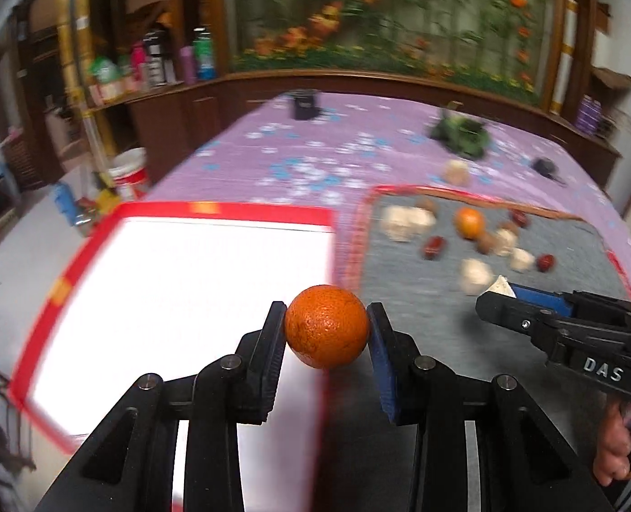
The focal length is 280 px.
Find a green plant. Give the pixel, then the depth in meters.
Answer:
[461, 134], 0.420 meters

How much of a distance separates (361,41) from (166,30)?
1.25 meters

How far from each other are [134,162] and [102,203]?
0.52 metres

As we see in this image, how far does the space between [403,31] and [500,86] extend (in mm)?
593

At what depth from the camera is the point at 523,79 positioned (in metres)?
0.96

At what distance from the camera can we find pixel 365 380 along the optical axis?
0.571 feet

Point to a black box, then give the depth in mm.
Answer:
[305,103], 526 mm

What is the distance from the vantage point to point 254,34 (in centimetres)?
112.1

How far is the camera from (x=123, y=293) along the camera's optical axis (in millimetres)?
219

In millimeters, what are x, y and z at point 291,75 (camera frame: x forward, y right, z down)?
(1177, -126, -895)

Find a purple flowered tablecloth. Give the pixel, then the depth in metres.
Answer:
(329, 152), 0.430 metres

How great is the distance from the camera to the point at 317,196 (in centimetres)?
34.2

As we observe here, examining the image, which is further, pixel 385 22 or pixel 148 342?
pixel 385 22

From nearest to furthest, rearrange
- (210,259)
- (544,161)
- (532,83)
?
(210,259) → (544,161) → (532,83)

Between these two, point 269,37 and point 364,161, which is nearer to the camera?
point 364,161

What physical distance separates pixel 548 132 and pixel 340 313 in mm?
1745

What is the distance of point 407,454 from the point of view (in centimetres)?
13.4

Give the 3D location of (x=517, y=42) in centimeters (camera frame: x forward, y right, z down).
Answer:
(84.7, 106.6, -112.6)

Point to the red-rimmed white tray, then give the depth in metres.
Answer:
(193,213), 0.281 metres

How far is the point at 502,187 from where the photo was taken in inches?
14.17

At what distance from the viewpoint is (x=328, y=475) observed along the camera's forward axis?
0.13 m
